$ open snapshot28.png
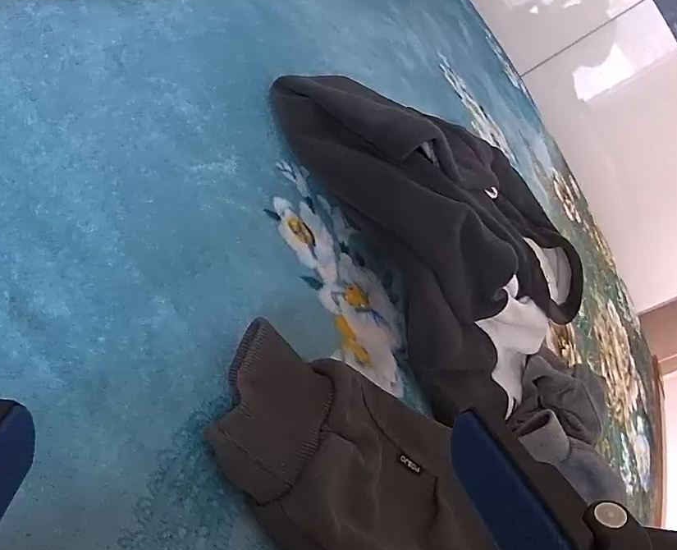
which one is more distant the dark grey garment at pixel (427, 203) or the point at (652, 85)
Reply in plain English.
Between the dark grey garment at pixel (427, 203) and the point at (652, 85), the object deeper in the scene is the point at (652, 85).

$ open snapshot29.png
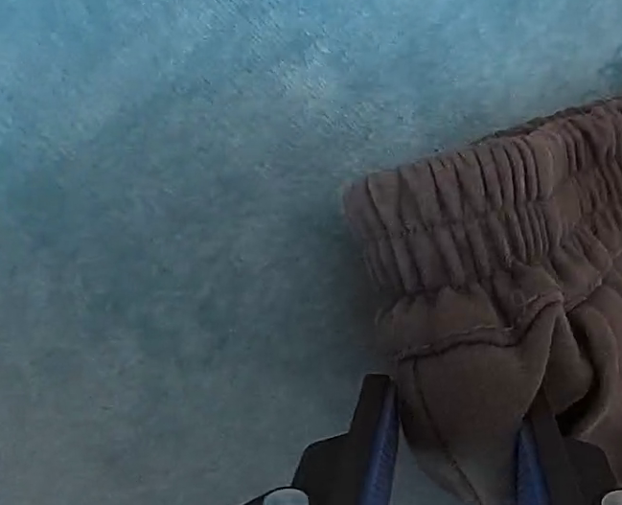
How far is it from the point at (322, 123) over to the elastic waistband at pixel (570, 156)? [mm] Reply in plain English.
The point at (322, 123) and the elastic waistband at pixel (570, 156) sit about 68 mm from each other.

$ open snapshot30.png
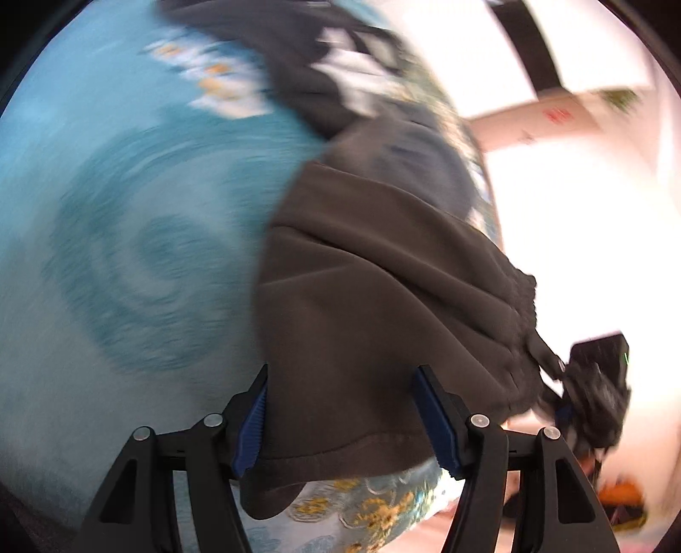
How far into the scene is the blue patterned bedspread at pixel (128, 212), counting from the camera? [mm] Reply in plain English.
In this image, the depth of the blue patterned bedspread at pixel (128, 212) is roughly 108 mm.

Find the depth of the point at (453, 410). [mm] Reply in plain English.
The point at (453, 410) is at a depth of 85 mm.

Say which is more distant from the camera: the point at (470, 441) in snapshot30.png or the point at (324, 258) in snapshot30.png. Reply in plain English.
Of the point at (470, 441) in snapshot30.png and the point at (324, 258) in snapshot30.png, the more distant from the viewpoint is the point at (324, 258) in snapshot30.png.

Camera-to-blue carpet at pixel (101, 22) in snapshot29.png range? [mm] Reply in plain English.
The range from the camera to the blue carpet at pixel (101, 22) in snapshot29.png is 130 mm.

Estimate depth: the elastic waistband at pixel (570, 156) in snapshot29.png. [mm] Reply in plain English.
The elastic waistband at pixel (570, 156) in snapshot29.png is at a depth of 148 mm.

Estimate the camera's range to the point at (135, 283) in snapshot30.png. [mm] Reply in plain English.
The picture puts the point at (135, 283) in snapshot30.png at a depth of 110 mm.

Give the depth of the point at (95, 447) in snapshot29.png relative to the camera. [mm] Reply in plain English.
The camera is separated from the point at (95, 447) in snapshot29.png by 132 mm.

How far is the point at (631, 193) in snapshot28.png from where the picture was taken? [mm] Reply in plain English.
The point at (631, 193) in snapshot28.png has a depth from the camera of 1516 mm.

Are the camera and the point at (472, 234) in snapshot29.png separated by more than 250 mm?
no

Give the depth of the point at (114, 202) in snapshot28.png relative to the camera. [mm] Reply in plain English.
The picture puts the point at (114, 202) in snapshot28.png at a depth of 239 mm.

